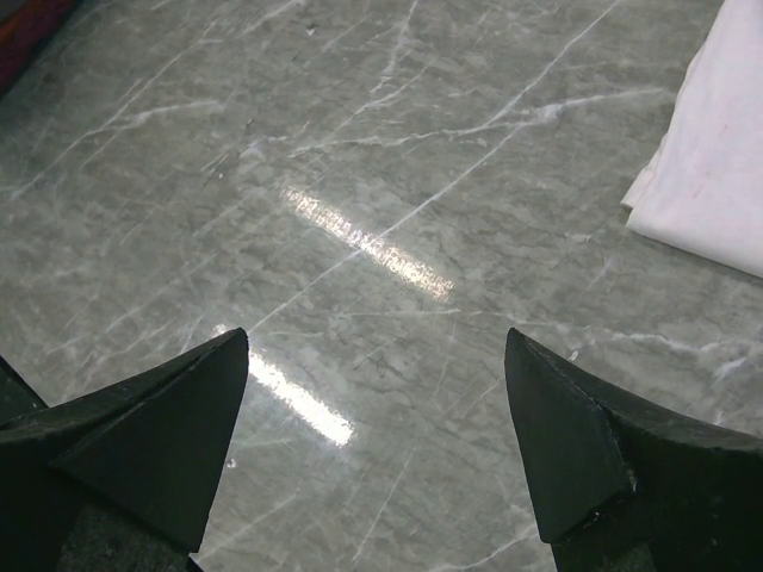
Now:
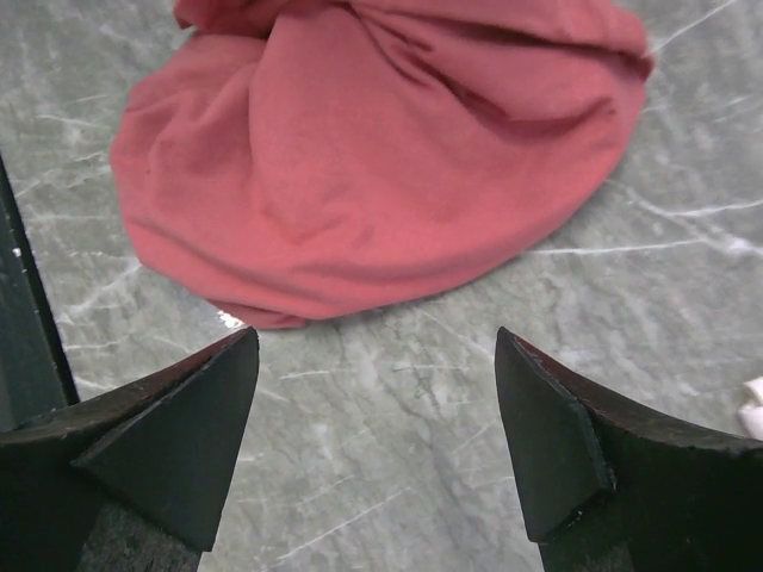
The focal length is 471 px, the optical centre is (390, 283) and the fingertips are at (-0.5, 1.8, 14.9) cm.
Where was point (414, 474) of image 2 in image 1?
[413, 435]
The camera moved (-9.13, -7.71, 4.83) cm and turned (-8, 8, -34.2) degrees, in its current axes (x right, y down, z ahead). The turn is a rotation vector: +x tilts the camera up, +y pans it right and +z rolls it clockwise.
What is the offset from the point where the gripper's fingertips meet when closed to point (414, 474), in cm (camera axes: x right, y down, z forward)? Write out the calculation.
Match in image 1: (413, 435)
Lens distortion: small
With the camera's turn undone = (413, 435) rotated by (8, -8, 34.2) degrees = (282, 338)
Parallax in y = 338 - 474 = -136 px
Pixels from centre = 338 - 283 = 55 px
Depth = (focal length * move down - pixels from centre * move ahead) / parallax = (471 * (-7.71) - 55 * 4.83) / (-136) = (-3631.41 - 265.65) / (-136) = -3897.06 / (-136) = 28.7 cm
Right of the camera = (x - centre x) * depth / focal length = (414 - 390) * 28.7 / 471 = 1.5 cm
Down from the camera = (y - centre y) * depth / focal length = (474 - 283) * 28.7 / 471 = 11.6 cm
From the fingertips = (right, down, depth) - fingertips = (1.5, 11.6, 28.7) - (-0.5, 1.8, 14.9) = (2.0, 9.8, 13.8) cm
Would the fingertips close on that exact spot? no
